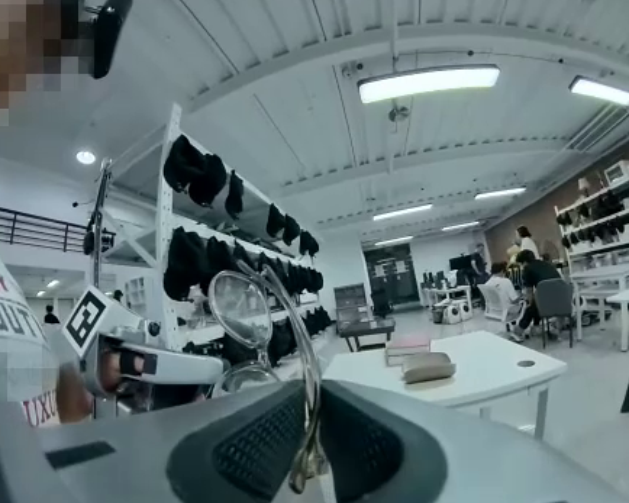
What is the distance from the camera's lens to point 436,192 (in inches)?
169.52

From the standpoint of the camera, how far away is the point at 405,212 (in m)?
4.13

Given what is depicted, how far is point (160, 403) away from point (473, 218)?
5778 millimetres

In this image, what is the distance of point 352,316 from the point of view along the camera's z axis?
16.764ft

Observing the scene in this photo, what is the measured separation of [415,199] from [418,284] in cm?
196.1

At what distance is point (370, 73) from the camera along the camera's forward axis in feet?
5.32

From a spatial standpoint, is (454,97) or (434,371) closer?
(434,371)

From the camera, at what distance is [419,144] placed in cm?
272.9

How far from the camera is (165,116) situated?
5.434 ft

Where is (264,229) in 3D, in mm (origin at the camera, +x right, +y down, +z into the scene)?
(-418, -184, 1803)

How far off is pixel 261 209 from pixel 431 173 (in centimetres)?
327.0

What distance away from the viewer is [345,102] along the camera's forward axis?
1.95 m

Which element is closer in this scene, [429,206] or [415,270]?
[429,206]

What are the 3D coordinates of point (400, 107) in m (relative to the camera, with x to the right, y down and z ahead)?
(0.726, -1.237, 1.630)

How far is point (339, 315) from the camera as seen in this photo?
17.081 ft

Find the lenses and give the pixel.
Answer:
(244, 313)

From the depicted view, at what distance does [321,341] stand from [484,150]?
11.718 ft

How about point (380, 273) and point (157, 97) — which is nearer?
point (157, 97)
